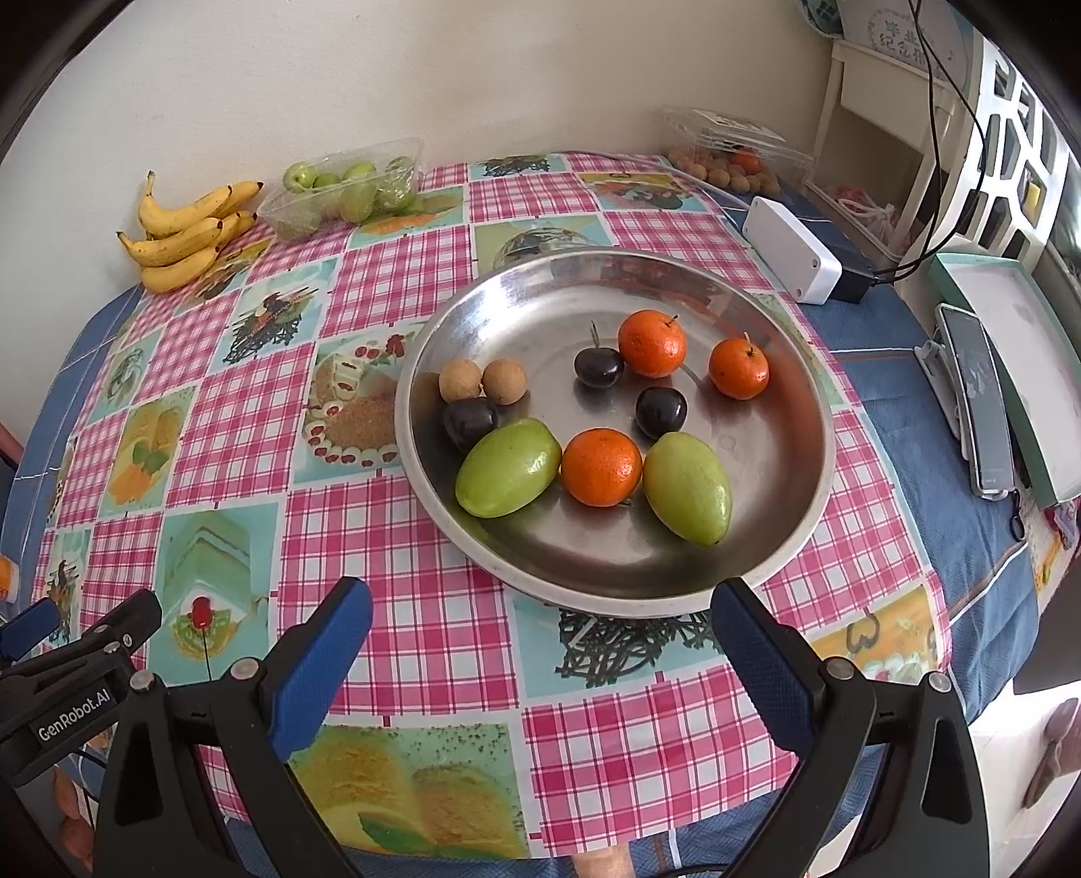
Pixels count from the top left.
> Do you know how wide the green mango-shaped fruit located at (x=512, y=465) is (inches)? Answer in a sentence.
For the green mango-shaped fruit located at (x=512, y=465), the width is 1.4 in.
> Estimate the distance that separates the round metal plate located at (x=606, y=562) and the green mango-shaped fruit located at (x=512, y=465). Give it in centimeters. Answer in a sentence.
As the crow flies, the round metal plate located at (x=606, y=562) to the green mango-shaped fruit located at (x=512, y=465) is 6.4 cm.
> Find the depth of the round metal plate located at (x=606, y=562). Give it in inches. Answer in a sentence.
From the lens, the round metal plate located at (x=606, y=562) is about 7.5 in away.
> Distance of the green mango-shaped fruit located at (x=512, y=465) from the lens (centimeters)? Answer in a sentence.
The depth of the green mango-shaped fruit located at (x=512, y=465) is 18.2 cm.
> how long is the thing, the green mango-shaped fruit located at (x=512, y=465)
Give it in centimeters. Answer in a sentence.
Measured end to end, the green mango-shaped fruit located at (x=512, y=465) is approximately 5.2 cm.
